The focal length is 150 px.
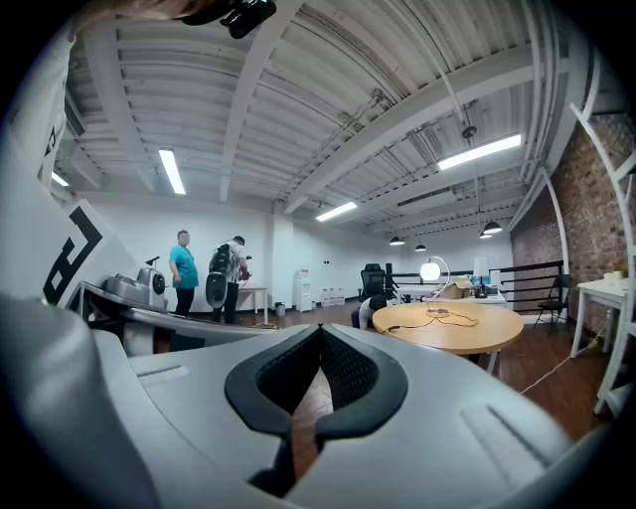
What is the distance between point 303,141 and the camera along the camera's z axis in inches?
79.27

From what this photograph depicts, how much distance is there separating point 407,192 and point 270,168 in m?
3.03

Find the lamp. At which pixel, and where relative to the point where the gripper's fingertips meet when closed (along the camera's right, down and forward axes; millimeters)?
(429, 271), offset (738, 86, 752)

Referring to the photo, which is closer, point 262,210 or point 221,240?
point 221,240

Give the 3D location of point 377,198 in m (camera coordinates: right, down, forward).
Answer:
(1.539, -1.411, 3.742)

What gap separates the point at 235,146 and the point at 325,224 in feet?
11.72

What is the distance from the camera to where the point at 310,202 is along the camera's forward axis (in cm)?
422.5

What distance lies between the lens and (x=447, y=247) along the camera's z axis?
15.217ft

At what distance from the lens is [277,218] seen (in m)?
3.89

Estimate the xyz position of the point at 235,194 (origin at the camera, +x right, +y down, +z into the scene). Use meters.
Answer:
(-2.197, -1.472, 3.454)

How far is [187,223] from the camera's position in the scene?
2796 millimetres

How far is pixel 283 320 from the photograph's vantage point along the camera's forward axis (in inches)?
120.09

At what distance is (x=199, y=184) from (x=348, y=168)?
344.1cm

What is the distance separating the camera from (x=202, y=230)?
9.796 ft

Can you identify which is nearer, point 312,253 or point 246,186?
point 246,186

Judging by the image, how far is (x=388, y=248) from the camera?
6.57 meters

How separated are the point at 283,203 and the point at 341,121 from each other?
9.033ft

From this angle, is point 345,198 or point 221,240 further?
point 345,198
